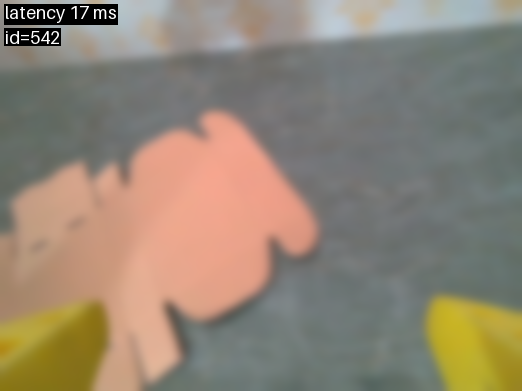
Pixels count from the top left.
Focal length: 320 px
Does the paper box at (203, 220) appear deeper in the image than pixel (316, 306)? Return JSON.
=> {"result": true}
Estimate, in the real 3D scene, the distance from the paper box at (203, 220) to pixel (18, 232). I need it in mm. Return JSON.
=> {"result_mm": 230}
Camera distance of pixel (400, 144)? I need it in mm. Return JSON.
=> {"result_mm": 290}
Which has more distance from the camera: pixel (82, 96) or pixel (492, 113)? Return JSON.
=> {"result": "pixel (82, 96)"}
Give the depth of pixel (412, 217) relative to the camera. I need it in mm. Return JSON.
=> {"result_mm": 251}
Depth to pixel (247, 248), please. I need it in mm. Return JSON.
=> {"result_mm": 275}
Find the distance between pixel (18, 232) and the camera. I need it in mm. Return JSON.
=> {"result_mm": 358}
